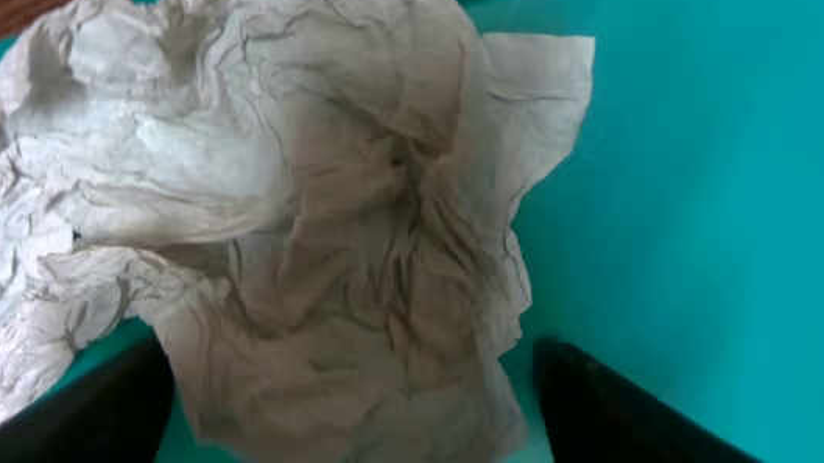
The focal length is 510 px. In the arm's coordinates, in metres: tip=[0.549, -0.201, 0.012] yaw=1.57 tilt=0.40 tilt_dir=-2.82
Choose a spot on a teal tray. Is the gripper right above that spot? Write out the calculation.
Teal tray: at (686, 228)
Where the gripper would land: (354, 363)
Error right in the picture: about 0.062 m
Error up in the picture: about 0.026 m
Picture right, in the arm's axes = (cos(yaw), sin(yaw)) = (cos(1.57), sin(1.57)) = (0.001, 1.000)
Picture up, in the arm's axes = (-sin(yaw), cos(yaw)) = (-1.000, 0.001)
Move = error right * picture right + error up * picture up = 0.062 * (0.001, 1.000) + 0.026 * (-1.000, 0.001) = (-0.026, 0.062) m
Goal = tip + move = (0.549, -0.201) + (-0.026, 0.062) = (0.523, -0.139) m
Length of the move = sqrt((-0.026)^2 + 0.062^2) = 0.067 m
Lined up (within 0.02 m)? 0.067 >= 0.02, so no
